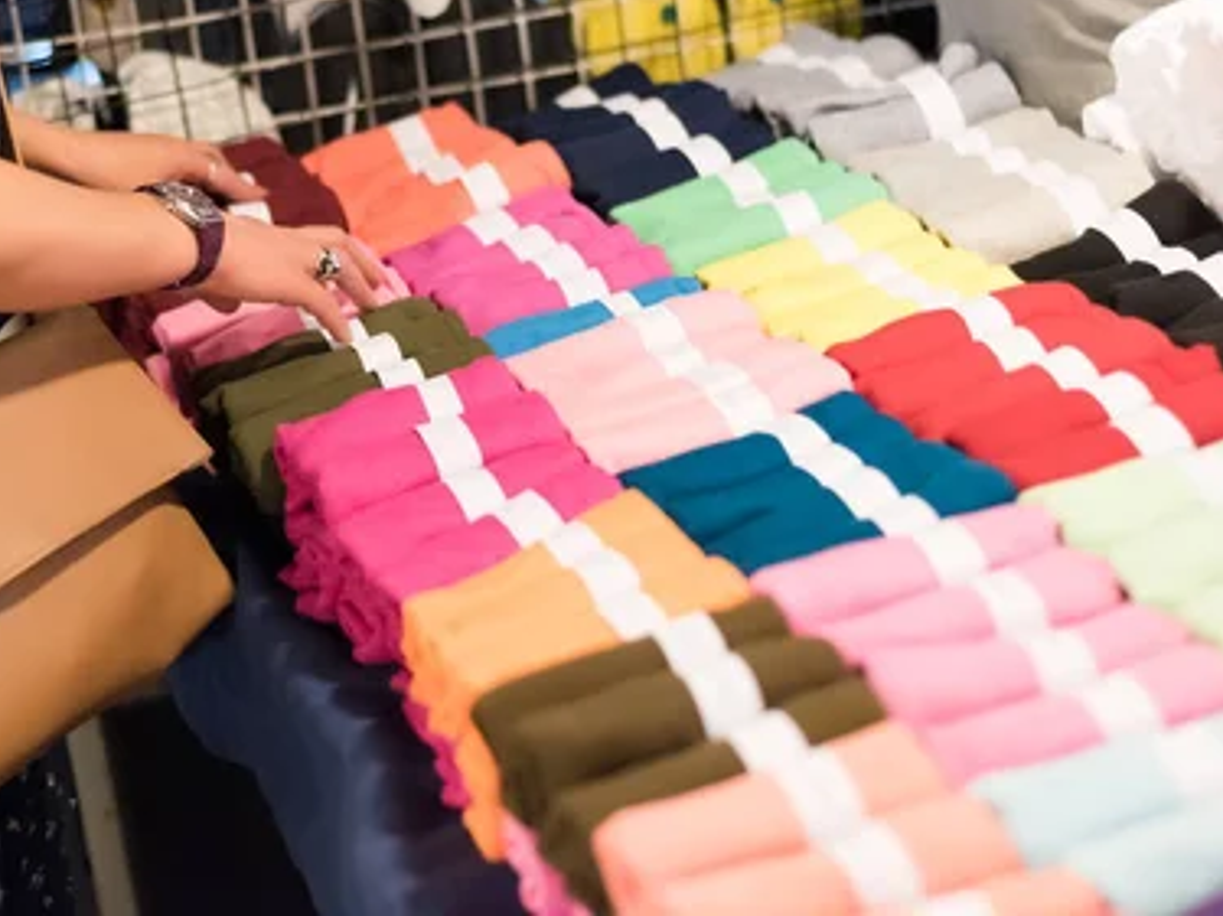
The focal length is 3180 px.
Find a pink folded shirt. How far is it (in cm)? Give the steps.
Position in the image: (1015, 666)
Edges: (875, 692), (1185, 630)
Span in pixels = sqrt((1185 - 875)^2 + (692 - 630)^2) = 316 px
Physical span: about 18.1 cm
Depth = focal length * physical span / span in pixels = 3180 * 18.1 / 316 = 182.1 cm
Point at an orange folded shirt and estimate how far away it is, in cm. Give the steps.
Position in the image: (549, 624)
Edges: (425, 712), (679, 529)
Span in pixels = sqrt((679 - 425)^2 + (712 - 529)^2) = 313 px
Physical span: about 19.0 cm
Depth = focal length * physical span / span in pixels = 3180 * 19.0 / 313 = 193.0 cm
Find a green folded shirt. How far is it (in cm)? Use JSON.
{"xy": [1185, 484], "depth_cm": 199.0}
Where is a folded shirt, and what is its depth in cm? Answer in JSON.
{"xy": [1152, 774], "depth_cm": 171.2}
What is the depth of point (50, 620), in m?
2.134
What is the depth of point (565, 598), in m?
1.933
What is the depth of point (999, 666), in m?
1.821
